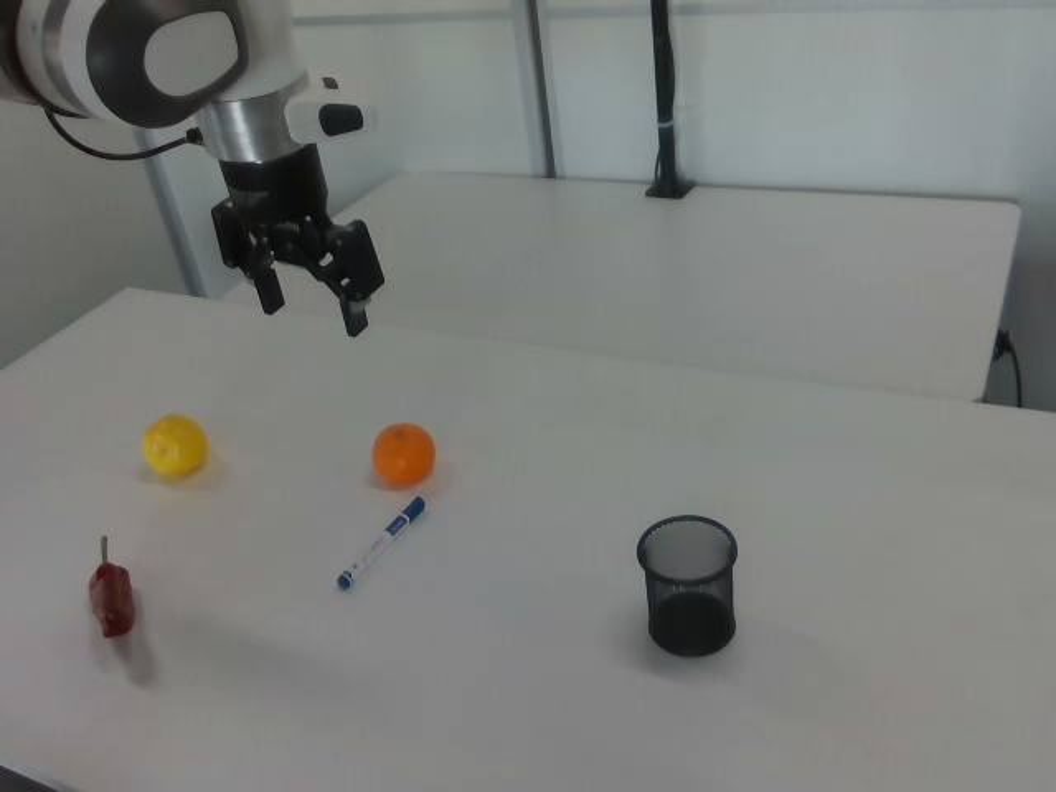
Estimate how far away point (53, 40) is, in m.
0.62
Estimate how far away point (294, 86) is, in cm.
72.5
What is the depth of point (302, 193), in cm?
77.1
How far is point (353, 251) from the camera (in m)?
0.79
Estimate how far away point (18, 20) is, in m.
0.64
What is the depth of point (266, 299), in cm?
87.9
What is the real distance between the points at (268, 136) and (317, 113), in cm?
4.0
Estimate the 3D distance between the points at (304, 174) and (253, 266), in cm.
12.3
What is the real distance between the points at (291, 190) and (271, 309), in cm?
15.5
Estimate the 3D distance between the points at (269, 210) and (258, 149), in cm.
5.3
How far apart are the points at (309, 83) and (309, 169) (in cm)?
6.4
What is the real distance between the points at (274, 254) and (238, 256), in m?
0.05
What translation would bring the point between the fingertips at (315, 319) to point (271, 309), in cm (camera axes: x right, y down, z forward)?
-4.2, -1.0, 1.1
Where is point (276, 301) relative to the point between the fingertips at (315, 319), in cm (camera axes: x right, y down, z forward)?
-3.8, -1.7, 1.4
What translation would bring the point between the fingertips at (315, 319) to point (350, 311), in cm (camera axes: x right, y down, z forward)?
3.8, -0.4, -4.1
